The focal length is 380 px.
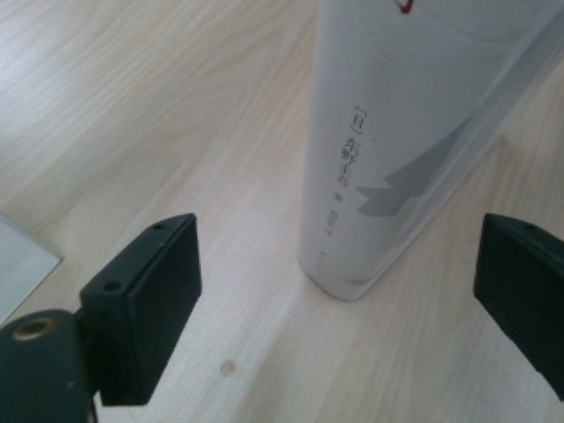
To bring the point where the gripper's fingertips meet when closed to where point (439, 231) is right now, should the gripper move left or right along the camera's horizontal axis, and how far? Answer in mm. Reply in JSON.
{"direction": "right", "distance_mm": 68}

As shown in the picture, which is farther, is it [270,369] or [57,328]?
[270,369]

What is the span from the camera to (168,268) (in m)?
0.08

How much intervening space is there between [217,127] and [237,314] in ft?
0.36

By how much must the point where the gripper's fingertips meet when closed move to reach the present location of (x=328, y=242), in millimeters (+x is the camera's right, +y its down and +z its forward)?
(3, 4, 31)

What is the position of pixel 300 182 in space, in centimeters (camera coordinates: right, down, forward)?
(1.0, -1.6, 21.0)

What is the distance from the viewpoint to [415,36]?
73mm

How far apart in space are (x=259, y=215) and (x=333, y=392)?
0.09 meters

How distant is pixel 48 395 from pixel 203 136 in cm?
18.5

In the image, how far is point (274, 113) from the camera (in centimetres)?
23.4

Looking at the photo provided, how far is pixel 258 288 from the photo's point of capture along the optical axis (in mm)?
181

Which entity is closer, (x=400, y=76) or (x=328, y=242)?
(x=400, y=76)

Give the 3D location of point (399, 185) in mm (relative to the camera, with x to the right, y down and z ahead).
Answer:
(33, -7, 106)

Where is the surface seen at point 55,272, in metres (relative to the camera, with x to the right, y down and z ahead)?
(-0.106, 0.028, 0.183)

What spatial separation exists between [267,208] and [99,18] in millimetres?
192

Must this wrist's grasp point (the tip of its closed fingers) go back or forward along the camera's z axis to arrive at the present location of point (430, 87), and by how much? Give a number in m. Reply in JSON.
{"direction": "back", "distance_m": 0.034}

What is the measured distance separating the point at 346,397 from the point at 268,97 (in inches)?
6.83

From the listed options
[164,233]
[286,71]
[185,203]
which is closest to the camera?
[164,233]

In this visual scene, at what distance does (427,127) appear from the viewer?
0.09m

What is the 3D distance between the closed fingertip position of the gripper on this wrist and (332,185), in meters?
0.02

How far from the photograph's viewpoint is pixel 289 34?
0.883 feet

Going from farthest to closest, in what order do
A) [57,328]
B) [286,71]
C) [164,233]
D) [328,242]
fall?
[286,71] → [328,242] → [164,233] → [57,328]

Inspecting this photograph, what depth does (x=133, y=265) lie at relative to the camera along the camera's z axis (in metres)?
0.08

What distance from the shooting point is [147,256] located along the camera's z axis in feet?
0.26

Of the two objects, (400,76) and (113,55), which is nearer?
(400,76)

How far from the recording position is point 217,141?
0.22 metres

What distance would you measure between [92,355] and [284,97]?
200 mm
